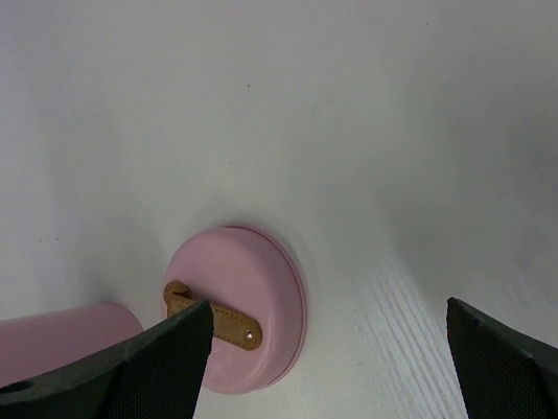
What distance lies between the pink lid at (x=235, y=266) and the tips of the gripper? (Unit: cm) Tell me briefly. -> The pink lid at (x=235, y=266) lies roughly 10.3 cm from the fingertips.
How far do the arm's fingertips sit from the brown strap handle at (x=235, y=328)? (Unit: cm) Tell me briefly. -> From the fingertips, the distance to the brown strap handle at (x=235, y=328) comes to 10.2 cm.
